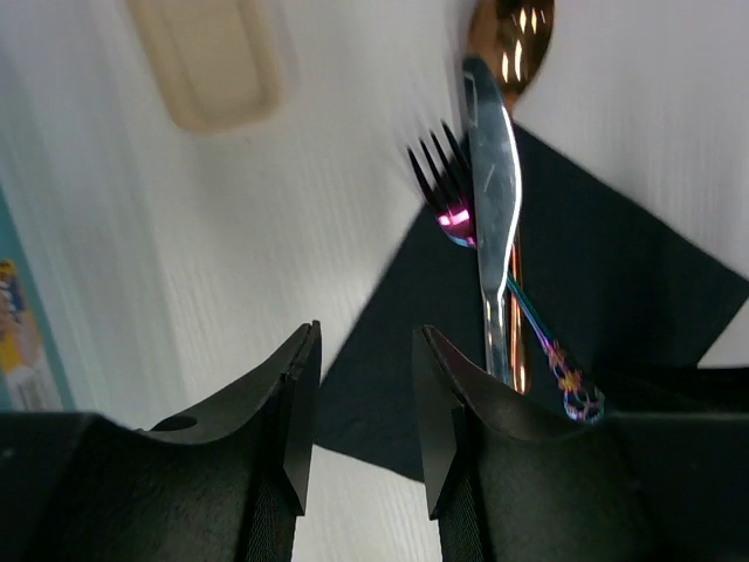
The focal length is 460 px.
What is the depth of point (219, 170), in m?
0.216
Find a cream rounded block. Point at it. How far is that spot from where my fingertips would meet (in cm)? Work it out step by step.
Where the fingertips would meet: pixel (365, 339), depth ≈ 14.9 cm
Cream rounded block: pixel (211, 60), depth ≈ 20.2 cm
Forward = object depth − fingertip depth = 20.2 − 14.9 = 5.3 cm
Right of the fingertips ≈ -7.0 cm
Down from the fingertips ≈ -11.7 cm
Straight-line distance = √(forward² + right² + down²) = √(5.3² + (-7.0)² + (-11.7)²) = 14.6 cm
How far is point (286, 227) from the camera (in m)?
0.226
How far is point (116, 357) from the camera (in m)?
0.235
